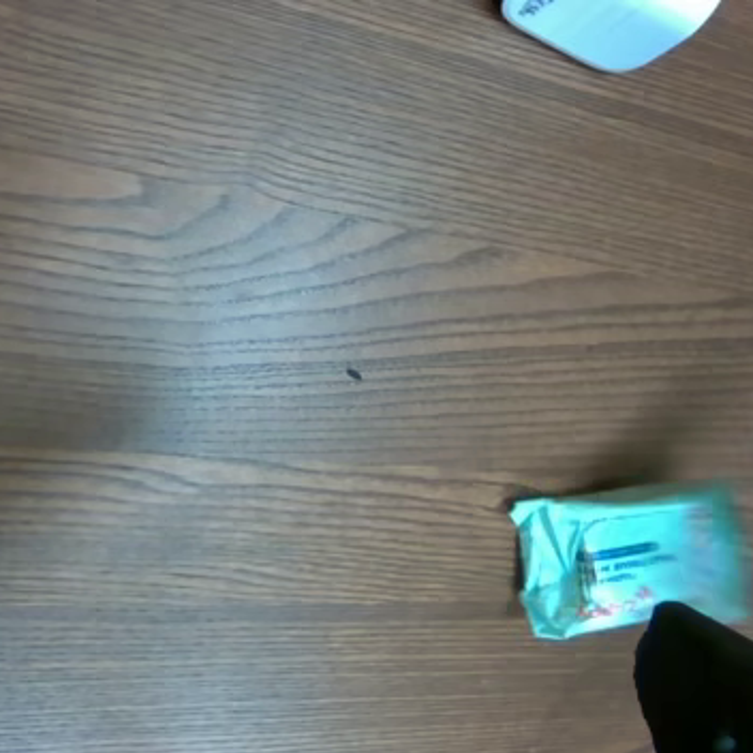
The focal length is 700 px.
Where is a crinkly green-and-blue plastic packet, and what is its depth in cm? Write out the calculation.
Pixel: (627, 548)
Edges: (622, 491), (636, 621)
Size in pixels = √((636 - 622)² + (621 - 491)²) = 131 px
Real size ≈ 7.0 cm
Distance from the camera = focal length × real size / size in pixels = 700 × 7.0 / 131 = 37.4 cm
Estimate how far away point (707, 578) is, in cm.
38.9
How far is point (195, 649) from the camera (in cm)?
33.2
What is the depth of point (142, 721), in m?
0.327
